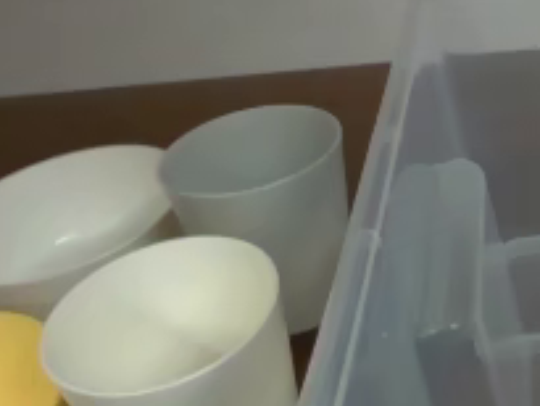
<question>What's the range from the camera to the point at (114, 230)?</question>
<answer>Around 0.492 m.</answer>
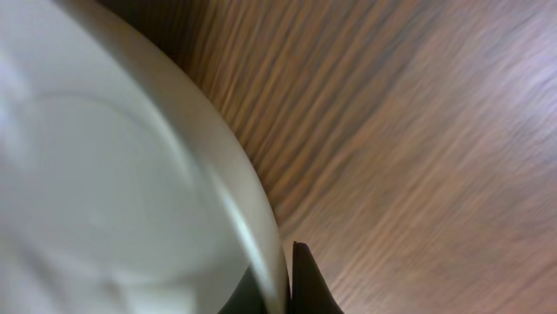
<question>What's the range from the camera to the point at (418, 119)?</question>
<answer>Around 0.087 m.</answer>
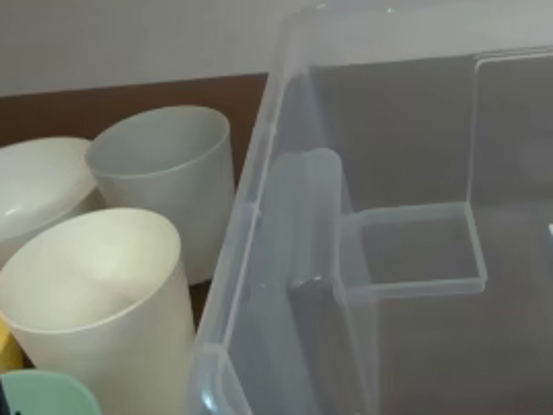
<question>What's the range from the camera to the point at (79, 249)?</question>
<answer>Around 0.313 m.</answer>
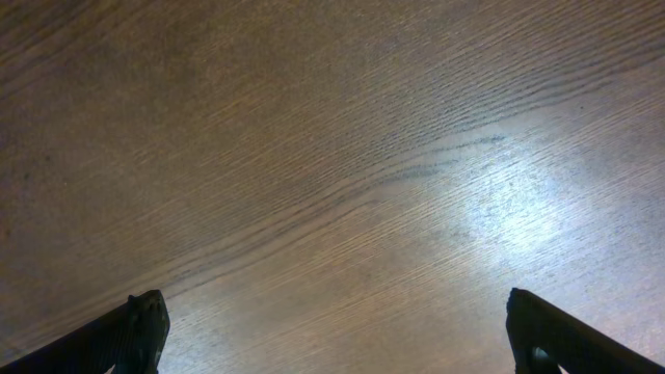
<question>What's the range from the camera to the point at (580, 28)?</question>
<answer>Around 0.207 m.</answer>
